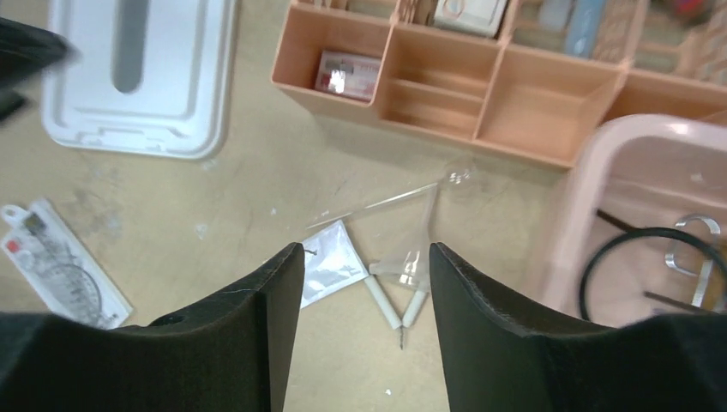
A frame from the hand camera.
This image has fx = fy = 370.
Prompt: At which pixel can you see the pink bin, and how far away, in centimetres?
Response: x=570, y=215, 19.9 centimeters

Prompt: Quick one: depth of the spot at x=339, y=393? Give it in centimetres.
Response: 36.8 centimeters

